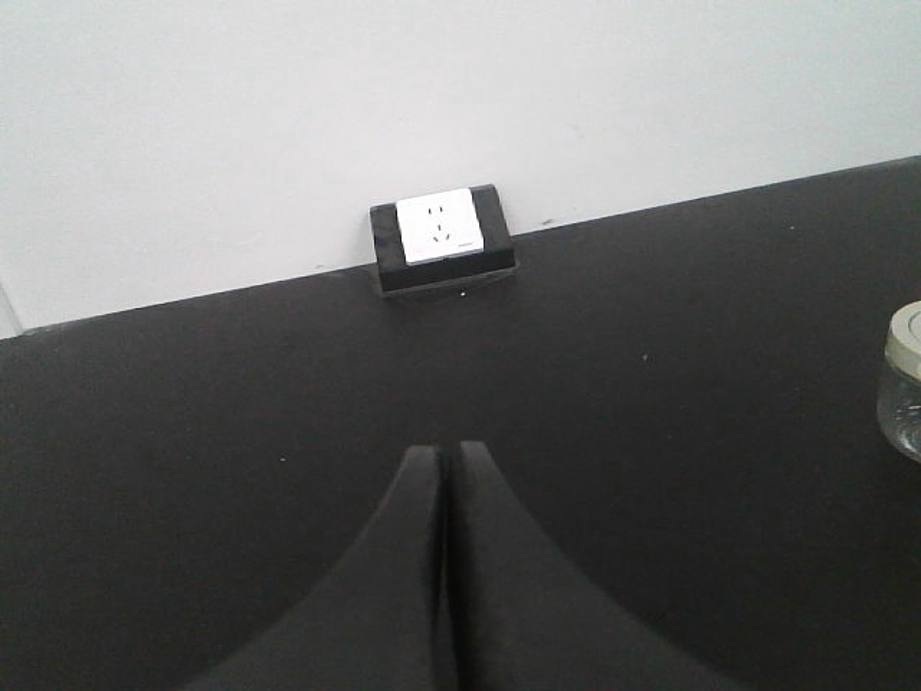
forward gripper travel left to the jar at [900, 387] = 10.0 inches
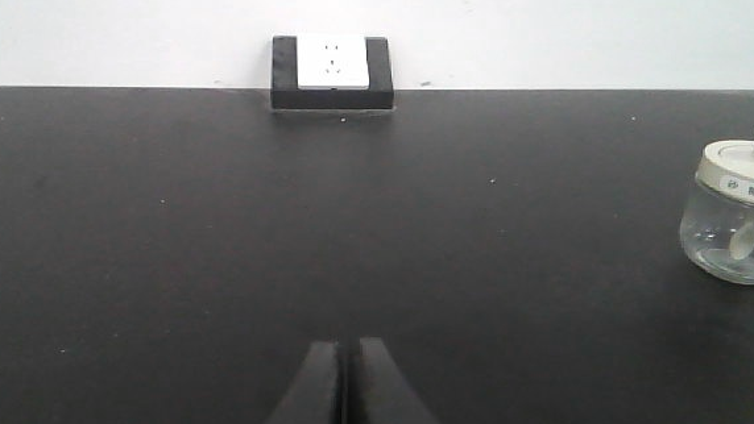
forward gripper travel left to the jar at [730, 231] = 11.3 inches
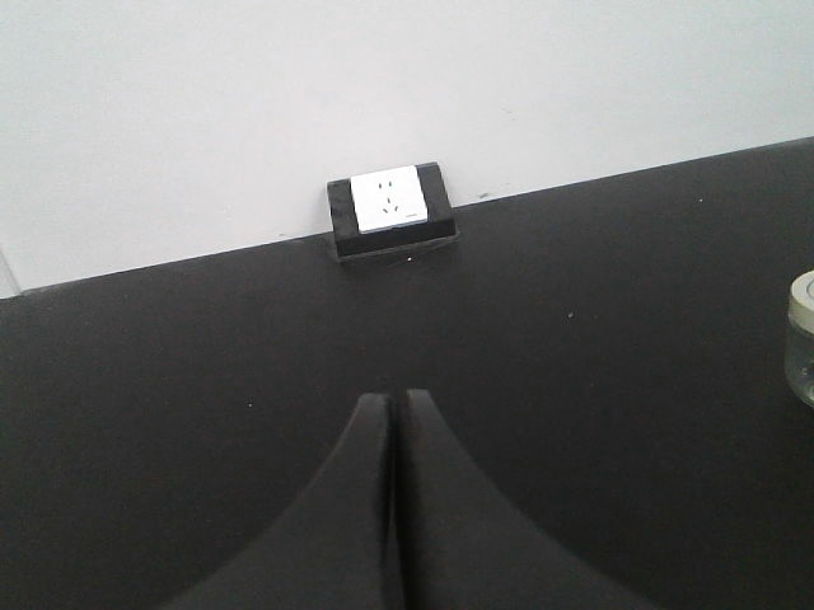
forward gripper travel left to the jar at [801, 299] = 10.0 inches
